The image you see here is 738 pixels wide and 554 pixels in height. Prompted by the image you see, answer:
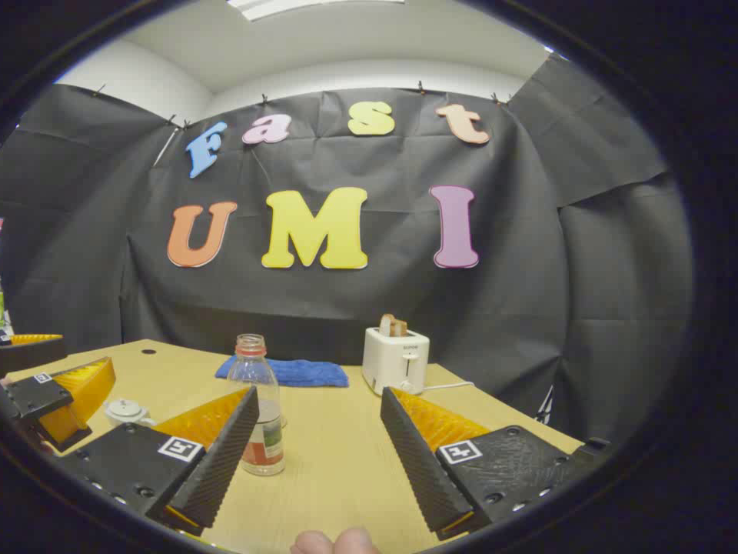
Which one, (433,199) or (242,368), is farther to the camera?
(433,199)

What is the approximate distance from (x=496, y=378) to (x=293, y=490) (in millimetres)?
761

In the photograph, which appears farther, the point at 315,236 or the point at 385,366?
the point at 315,236

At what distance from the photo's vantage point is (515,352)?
0.735m

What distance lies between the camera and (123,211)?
28.21 inches

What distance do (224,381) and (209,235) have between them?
0.642 m

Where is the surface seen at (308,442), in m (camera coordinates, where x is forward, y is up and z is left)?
(0.313, -0.298, 0.082)

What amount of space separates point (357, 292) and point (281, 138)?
2.764 feet

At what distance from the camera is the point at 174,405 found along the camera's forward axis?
1.060 ft

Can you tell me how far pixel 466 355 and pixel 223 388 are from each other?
72.3 centimetres

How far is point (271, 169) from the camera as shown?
0.887m

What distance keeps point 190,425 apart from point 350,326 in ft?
2.340

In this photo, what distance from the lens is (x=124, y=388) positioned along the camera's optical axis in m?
0.304

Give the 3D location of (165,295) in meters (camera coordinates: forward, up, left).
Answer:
(0.766, -0.062, 0.798)

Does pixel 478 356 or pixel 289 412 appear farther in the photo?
pixel 478 356

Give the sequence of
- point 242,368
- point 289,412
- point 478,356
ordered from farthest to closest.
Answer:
point 478,356
point 289,412
point 242,368

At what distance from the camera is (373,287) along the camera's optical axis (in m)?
0.784

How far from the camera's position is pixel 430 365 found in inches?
30.36

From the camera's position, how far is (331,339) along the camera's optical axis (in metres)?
0.775

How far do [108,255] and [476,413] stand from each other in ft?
4.711

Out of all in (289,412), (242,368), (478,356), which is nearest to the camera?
(242,368)

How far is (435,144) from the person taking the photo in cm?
86.7

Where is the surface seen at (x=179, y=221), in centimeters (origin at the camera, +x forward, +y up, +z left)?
(85.1, 30.6, 79.7)
